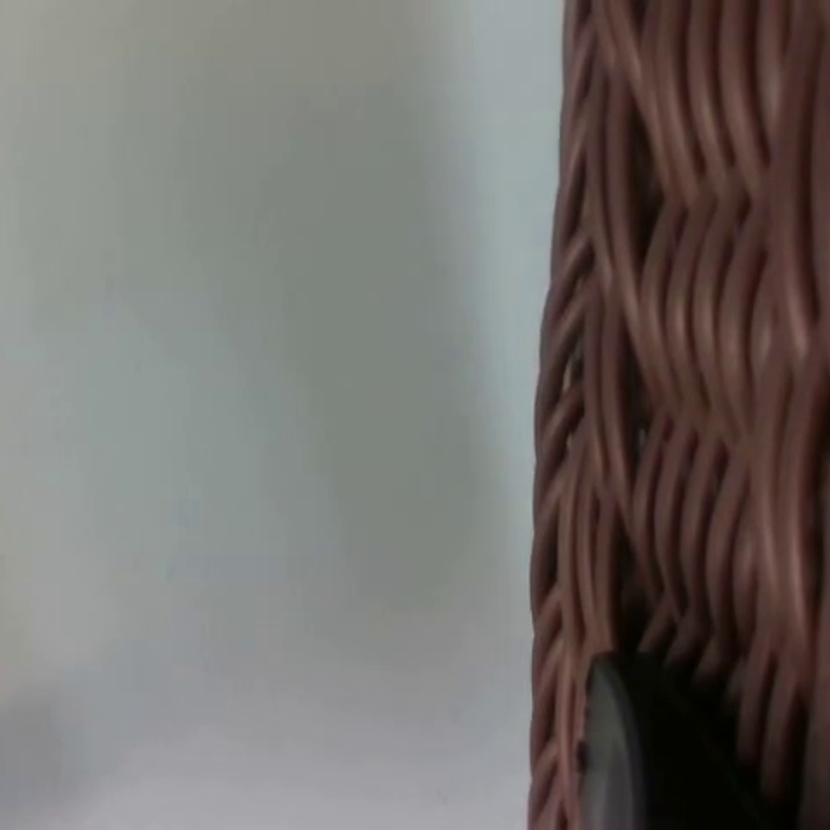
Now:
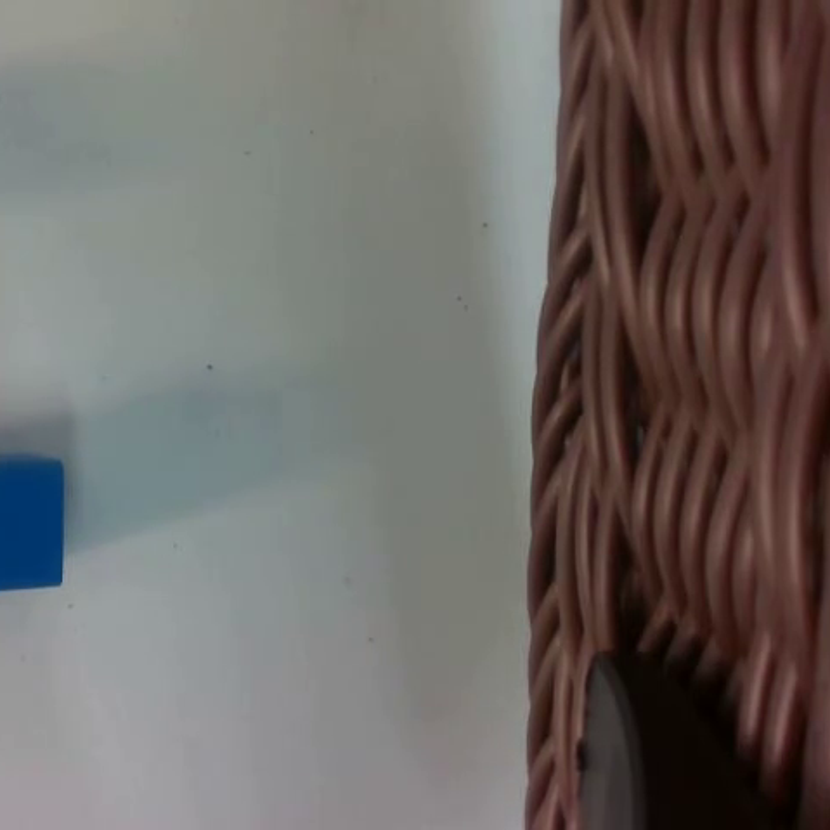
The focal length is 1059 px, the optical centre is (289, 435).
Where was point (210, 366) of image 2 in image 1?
out of view
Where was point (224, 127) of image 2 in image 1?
[183, 719]
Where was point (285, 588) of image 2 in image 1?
out of view
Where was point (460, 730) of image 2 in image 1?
out of view
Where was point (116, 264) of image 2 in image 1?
out of view
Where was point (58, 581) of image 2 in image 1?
out of view
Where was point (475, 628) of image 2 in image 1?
out of view
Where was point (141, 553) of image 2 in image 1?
out of view
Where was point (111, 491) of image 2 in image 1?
out of view
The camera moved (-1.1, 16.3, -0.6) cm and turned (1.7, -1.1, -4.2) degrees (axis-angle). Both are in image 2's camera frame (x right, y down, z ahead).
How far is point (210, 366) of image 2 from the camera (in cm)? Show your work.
Same point in image 1: out of view, so can't triangulate
Estimated depth ≈ 28.3 cm
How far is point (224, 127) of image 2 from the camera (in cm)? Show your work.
Same point in image 1: (183, 719)
Lens distortion: small
Without the rotation = (183, 719) rotated by (-1.7, 1.1, 4.2) degrees = (181, 744)
Disparity in y = 744 - 127 = 617 px
Pixels from centre = 744 - 435 = 309 px
Depth = (focal length · move down - pixels from centre · move ahead) / disparity = (1059 · 16.3 - 309 · (-0.6)) / 617 = (17261.7 - (-185.4)) / 617 = 17447.1 / 617 = 28.3 cm
